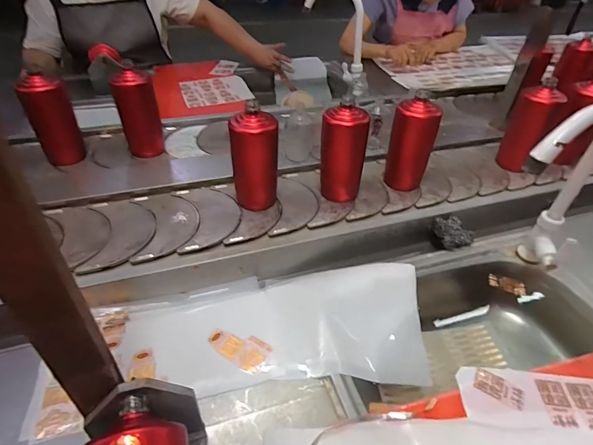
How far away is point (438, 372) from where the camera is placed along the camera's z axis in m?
0.59

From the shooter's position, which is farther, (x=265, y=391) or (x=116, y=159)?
(x=116, y=159)

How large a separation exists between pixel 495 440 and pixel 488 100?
3.353 ft

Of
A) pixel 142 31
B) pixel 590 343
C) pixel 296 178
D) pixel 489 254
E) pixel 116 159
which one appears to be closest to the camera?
pixel 590 343

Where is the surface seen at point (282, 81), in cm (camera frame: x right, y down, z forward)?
(-5.2, -50.3, 132.1)

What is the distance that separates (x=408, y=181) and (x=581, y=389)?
42.9 centimetres

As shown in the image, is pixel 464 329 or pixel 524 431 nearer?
pixel 524 431

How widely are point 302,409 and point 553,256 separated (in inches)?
17.95

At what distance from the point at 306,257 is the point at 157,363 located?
280mm

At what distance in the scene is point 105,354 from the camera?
0.31 meters

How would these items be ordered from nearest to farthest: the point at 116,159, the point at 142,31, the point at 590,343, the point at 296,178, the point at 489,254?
the point at 590,343 < the point at 489,254 < the point at 296,178 < the point at 116,159 < the point at 142,31

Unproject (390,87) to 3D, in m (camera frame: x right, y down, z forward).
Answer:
(0.321, -0.457, 1.253)

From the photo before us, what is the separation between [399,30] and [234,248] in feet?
4.21

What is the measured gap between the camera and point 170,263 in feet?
1.95

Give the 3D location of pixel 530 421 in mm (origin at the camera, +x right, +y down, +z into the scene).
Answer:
(273, 231, 429)

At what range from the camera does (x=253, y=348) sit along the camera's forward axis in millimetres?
507

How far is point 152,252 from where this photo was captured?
1.999ft

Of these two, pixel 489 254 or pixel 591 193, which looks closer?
pixel 489 254

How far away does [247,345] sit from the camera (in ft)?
1.67

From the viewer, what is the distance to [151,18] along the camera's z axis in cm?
123.9

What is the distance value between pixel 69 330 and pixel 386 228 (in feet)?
1.69

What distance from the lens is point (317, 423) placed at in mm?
439

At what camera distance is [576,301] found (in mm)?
589
